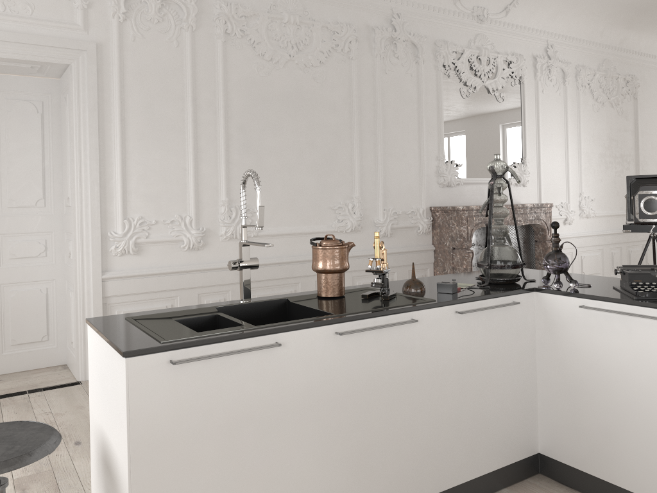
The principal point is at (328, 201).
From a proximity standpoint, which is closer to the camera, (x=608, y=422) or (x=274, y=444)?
(x=274, y=444)

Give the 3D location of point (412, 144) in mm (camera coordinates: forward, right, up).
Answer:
(6142, 907, 610)

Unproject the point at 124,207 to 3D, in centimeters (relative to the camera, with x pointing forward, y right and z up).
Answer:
(451, -162, -5)

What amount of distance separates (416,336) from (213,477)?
36.6 inches

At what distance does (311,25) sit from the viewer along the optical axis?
17.9ft

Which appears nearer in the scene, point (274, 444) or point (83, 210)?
point (274, 444)

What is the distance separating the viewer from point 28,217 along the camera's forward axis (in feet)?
15.3

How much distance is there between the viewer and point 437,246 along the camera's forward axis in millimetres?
6212

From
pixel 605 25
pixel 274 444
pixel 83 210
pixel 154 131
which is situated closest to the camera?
pixel 274 444

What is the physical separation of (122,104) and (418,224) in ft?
10.7

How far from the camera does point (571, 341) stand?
8.31ft

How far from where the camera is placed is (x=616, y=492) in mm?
2377

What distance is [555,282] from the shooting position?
2.62 meters

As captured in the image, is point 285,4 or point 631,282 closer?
point 631,282

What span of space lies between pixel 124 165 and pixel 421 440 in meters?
3.24

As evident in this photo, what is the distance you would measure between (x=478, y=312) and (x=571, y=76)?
6.22 meters

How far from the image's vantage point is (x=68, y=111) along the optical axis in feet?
14.6

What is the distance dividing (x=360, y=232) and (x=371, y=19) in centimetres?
220

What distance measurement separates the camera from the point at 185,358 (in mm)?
1783

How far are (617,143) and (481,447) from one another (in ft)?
23.0

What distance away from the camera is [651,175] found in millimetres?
6000

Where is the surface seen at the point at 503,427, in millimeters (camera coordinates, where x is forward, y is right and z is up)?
(2561, 790, -1023)

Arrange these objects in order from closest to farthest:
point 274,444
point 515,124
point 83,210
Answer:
point 274,444 < point 83,210 < point 515,124
